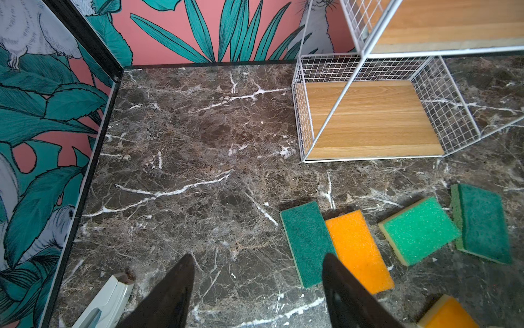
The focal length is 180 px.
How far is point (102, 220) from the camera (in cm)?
34.7
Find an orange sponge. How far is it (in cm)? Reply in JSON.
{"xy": [353, 243], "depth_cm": 31.3}
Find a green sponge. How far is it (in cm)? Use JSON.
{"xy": [303, 221], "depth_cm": 32.5}
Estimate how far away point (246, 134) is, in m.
0.42
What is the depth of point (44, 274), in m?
0.34
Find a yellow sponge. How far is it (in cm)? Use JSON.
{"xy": [446, 315], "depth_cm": 28.0}
